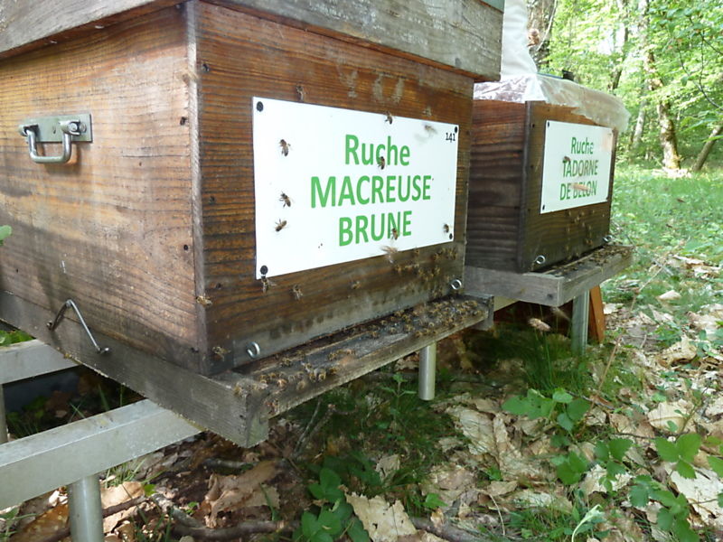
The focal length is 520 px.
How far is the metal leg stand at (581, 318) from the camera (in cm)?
123.8
